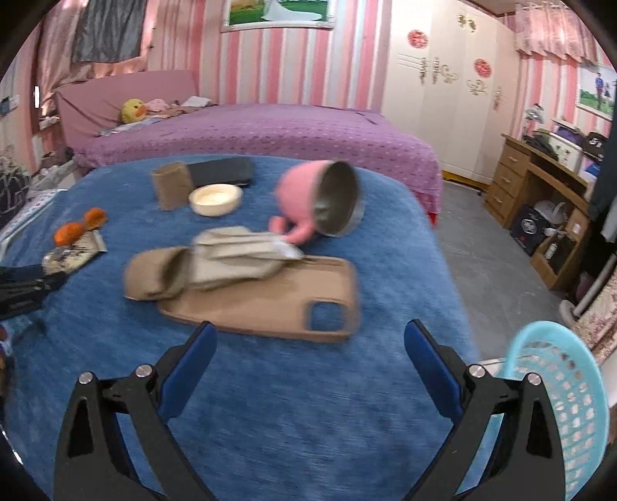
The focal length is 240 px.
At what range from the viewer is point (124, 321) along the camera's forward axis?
0.141 meters

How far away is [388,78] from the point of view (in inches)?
64.56

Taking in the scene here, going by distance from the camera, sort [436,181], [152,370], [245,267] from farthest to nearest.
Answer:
[436,181]
[245,267]
[152,370]

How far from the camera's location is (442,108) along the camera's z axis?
5.674ft

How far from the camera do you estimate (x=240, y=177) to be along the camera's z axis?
0.318 metres

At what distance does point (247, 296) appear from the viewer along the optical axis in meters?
0.175

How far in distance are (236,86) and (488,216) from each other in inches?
119.15

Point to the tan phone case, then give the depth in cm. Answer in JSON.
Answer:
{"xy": [270, 301], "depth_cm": 17.4}

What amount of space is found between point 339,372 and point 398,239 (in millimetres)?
161

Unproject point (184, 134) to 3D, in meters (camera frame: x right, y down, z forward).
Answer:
(-0.567, -0.536, 0.872)

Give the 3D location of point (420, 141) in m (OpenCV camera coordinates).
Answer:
(0.518, -0.520, 0.933)

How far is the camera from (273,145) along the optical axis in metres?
0.865

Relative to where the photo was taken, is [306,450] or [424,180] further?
[424,180]

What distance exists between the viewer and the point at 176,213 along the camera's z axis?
0.880 feet

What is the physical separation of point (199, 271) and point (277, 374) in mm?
98

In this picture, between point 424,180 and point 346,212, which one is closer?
point 346,212

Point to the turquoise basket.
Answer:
(559, 385)

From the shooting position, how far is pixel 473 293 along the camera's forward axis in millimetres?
882

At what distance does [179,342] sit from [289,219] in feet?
0.543
